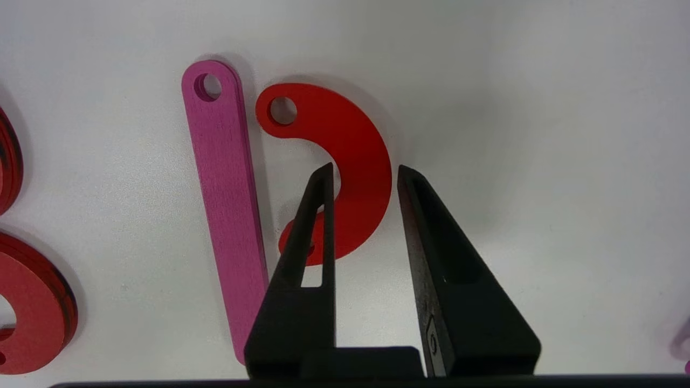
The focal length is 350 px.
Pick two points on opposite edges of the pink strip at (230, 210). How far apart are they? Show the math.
Real size ~ 2.0 cm
Endpoints: (207, 215), (257, 205)
Apparent size = sqrt((257 - 207)**2 + (215 - 205)**2) = 51 px
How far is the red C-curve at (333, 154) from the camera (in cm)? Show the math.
Real size ~ 5.7 cm
Endpoints: (293, 83), (376, 228)
Apparent size = sqrt((376 - 293)**2 + (228 - 83)**2) = 167 px
Distance = focal length * real size / apparent size = 350 * 5.7 / 167 = 11.9 cm
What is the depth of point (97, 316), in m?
0.16
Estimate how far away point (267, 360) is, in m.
0.06
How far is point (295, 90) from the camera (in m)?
0.11
